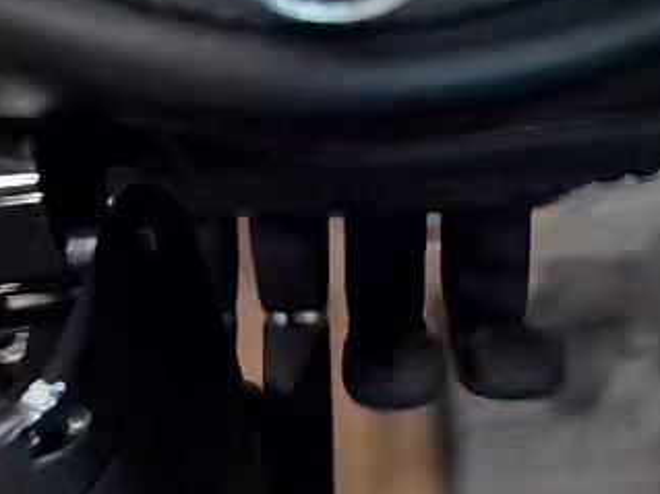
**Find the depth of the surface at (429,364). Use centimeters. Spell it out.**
fourteen centimetres

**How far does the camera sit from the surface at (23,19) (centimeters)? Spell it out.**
five centimetres

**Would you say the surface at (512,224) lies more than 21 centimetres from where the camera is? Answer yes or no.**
no

